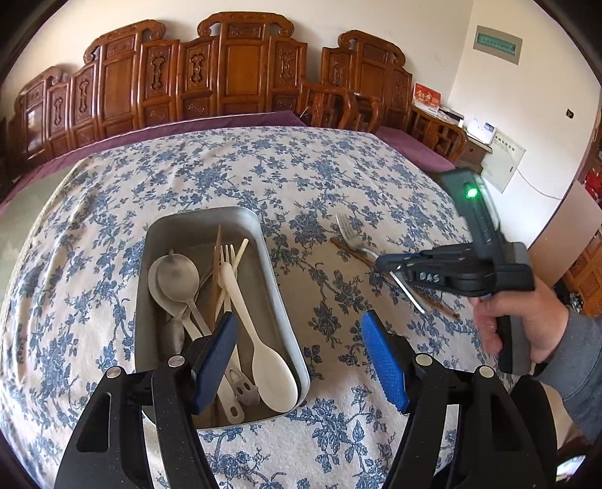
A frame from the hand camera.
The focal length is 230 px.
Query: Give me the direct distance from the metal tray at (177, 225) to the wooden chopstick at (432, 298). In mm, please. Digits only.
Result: 330
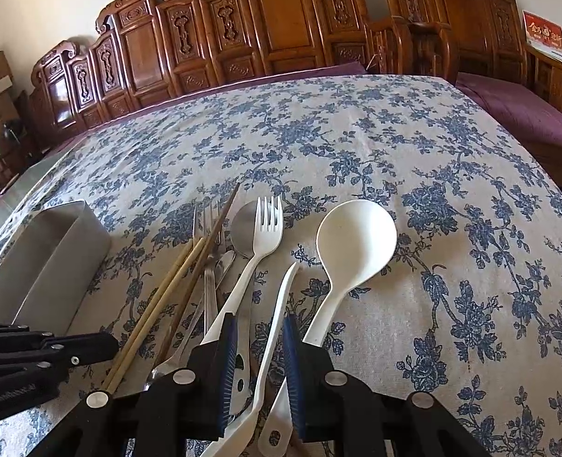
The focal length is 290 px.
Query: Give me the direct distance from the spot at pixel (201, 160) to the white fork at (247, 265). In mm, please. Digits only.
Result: 207
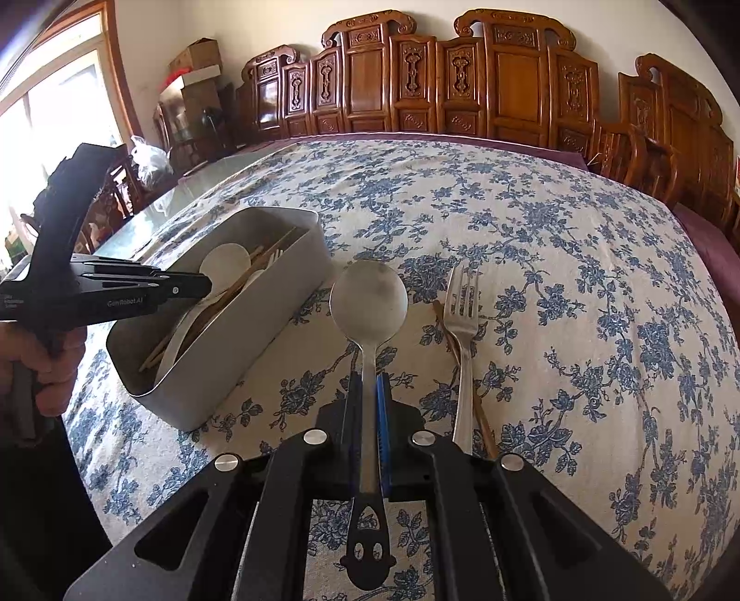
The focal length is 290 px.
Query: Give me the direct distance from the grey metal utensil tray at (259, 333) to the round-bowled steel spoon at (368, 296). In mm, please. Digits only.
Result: 94
